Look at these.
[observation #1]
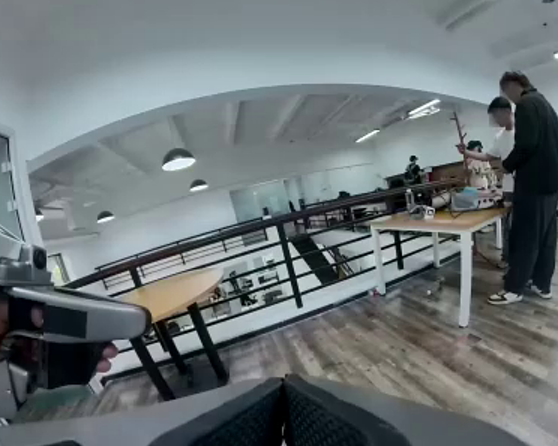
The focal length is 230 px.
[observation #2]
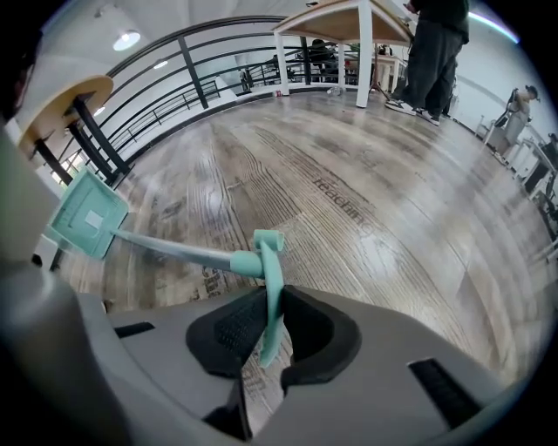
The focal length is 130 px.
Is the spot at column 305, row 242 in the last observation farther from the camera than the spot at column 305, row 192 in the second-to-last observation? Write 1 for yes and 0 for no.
0

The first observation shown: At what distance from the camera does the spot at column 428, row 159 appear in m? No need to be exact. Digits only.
5.9

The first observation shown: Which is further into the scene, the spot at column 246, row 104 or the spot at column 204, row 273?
spot at column 246, row 104

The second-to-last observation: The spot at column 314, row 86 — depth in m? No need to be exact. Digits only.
2.2

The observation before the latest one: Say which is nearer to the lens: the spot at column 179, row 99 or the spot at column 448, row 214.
spot at column 448, row 214

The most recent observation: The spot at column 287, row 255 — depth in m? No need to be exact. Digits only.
0.2

